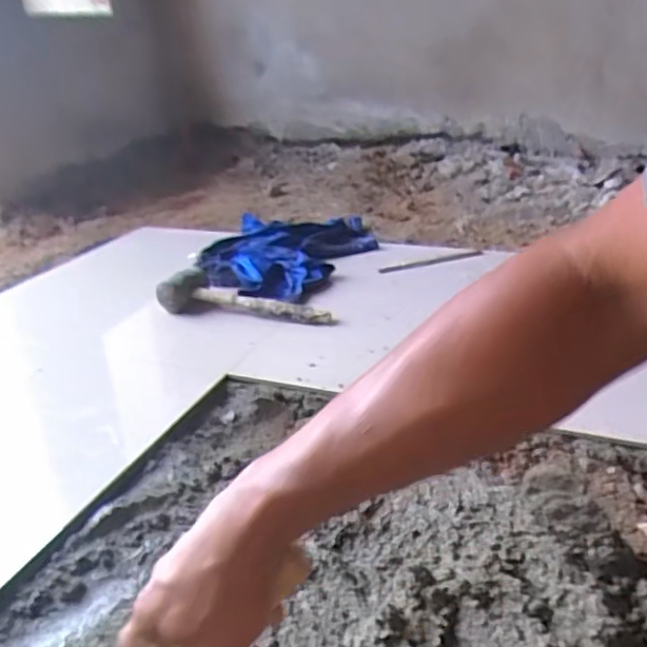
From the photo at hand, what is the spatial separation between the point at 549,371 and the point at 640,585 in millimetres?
316

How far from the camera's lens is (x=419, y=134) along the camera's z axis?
2.19 meters

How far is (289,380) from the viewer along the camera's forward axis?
85.0 cm

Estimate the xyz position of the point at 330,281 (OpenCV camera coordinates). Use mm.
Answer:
(13, -78, 1160)

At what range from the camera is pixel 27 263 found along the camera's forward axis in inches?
57.19

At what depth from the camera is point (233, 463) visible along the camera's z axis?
2.278 ft

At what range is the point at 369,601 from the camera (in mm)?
530

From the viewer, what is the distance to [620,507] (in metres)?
0.64

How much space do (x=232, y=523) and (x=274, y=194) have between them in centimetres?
161.0

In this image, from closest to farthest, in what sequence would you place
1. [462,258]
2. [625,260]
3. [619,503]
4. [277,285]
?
[625,260], [619,503], [277,285], [462,258]

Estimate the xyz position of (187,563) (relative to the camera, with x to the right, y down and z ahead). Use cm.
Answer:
(-7.1, 12.4, 32.2)

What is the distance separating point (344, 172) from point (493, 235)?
0.68m

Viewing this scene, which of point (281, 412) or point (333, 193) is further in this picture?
point (333, 193)

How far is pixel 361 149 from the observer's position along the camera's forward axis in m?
2.11

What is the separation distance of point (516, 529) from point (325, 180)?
5.104 ft

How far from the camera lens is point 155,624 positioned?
0.33 meters

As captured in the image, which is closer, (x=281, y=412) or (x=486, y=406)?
(x=486, y=406)

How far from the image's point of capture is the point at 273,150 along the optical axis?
7.841ft

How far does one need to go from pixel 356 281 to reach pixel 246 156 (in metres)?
1.40

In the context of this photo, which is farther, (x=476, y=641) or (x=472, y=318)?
(x=476, y=641)

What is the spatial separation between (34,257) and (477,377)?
1.44 metres

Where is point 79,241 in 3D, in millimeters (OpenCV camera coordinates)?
(-628, -210, 1596)

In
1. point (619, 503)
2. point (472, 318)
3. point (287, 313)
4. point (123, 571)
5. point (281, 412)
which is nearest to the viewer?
point (472, 318)
